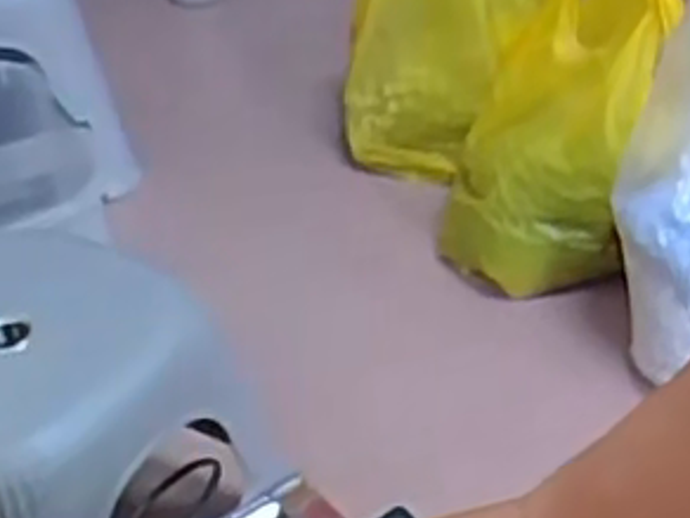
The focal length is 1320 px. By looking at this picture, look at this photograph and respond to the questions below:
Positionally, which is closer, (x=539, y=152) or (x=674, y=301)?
(x=674, y=301)

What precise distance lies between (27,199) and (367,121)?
0.464 m

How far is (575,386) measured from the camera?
1.689m

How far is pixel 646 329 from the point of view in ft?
4.267

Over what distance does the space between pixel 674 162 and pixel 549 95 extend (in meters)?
0.206

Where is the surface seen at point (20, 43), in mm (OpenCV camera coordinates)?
(-378, -251, 1582)

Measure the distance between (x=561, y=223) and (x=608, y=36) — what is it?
0.214m

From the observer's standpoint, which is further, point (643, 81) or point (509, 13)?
point (509, 13)

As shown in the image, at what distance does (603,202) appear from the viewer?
4.714 feet

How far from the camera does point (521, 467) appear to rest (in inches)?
66.41

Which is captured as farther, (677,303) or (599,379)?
(599,379)

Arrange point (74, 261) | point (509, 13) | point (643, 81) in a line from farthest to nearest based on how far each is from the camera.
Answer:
point (509, 13) > point (643, 81) > point (74, 261)

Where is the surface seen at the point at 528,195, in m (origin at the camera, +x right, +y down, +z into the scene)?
(0.204, -0.071, 1.461)

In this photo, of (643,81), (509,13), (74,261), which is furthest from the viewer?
(509,13)

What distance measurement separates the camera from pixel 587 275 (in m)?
1.459

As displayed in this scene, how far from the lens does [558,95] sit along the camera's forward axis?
1.430m

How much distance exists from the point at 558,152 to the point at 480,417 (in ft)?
1.331

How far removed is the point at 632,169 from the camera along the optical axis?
4.289 ft

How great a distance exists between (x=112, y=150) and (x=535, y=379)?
60.0cm

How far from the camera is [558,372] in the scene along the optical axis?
1.681 metres

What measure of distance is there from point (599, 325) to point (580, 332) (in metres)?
0.027

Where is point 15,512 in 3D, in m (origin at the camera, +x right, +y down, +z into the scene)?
(-0.228, 0.176, 0.942)

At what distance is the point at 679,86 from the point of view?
123.9cm
